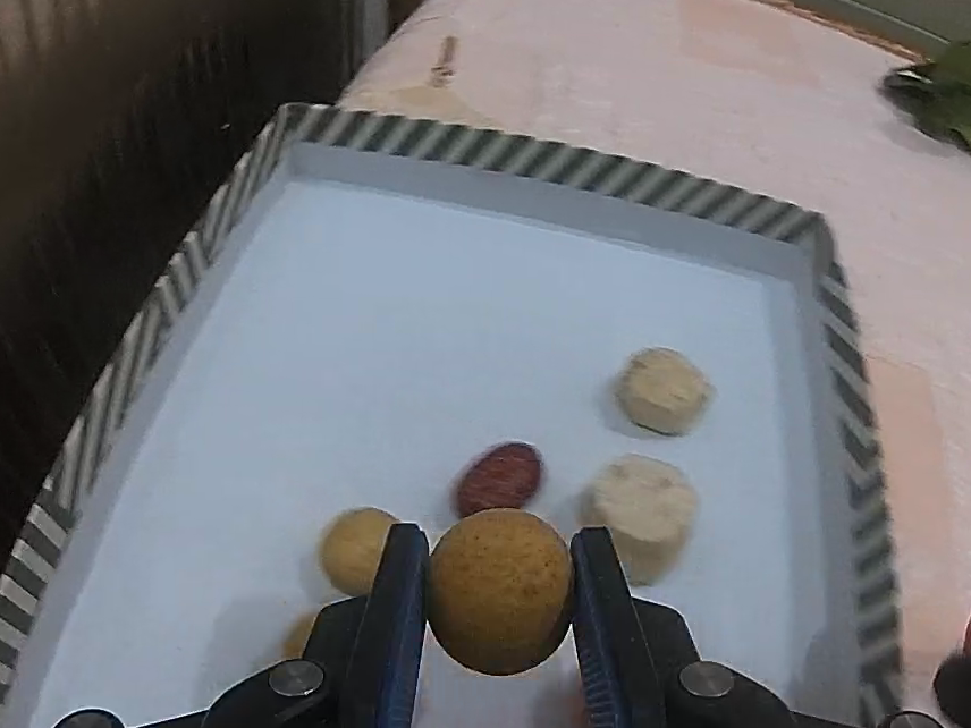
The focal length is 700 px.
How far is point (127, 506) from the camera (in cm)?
18.6
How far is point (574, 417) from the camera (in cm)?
22.6
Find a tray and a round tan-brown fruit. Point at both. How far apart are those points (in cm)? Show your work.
Tray: at (393, 296), depth ≈ 24.7 cm
Round tan-brown fruit: at (500, 567), depth ≈ 10.7 cm
Offset across the image ≈ 7.1 cm
Depth offset = 24.7 − 10.7 = 14.0 cm
Straight-line distance = √(offset across the image² + depth offset²) = √(7.1² + 14.0²) = 15.7 cm
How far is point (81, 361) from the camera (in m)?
0.37
